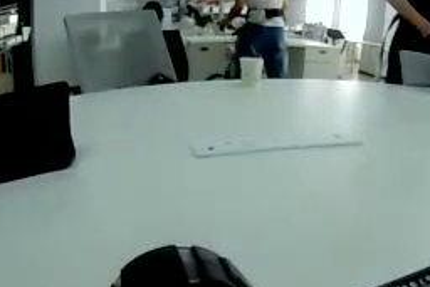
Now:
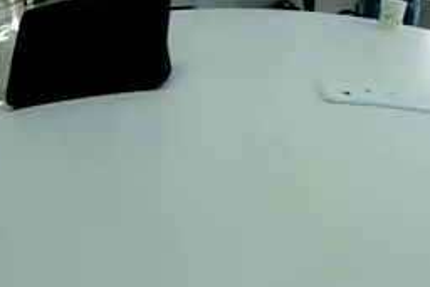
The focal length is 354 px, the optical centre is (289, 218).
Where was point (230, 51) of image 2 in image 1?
[118, 129]
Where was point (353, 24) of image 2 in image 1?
[219, 87]
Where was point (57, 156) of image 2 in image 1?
[4, 226]
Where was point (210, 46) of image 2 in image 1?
[104, 126]
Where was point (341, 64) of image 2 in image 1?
[208, 125]
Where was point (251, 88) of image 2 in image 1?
[138, 157]
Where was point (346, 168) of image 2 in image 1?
[213, 201]
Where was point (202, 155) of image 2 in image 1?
[111, 209]
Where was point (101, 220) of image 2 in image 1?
[50, 261]
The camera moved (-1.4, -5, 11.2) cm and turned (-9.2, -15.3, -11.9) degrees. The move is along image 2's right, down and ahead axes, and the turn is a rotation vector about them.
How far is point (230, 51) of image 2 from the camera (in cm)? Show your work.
Match in image 1: (118, 129)
Lens distortion: too large to triangulate
Depth by eye ≈ 51.9 cm
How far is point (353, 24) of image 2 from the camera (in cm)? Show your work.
Match in image 1: (219, 87)
Lens distortion: too large to triangulate
Depth by eye ≈ 79.3 cm
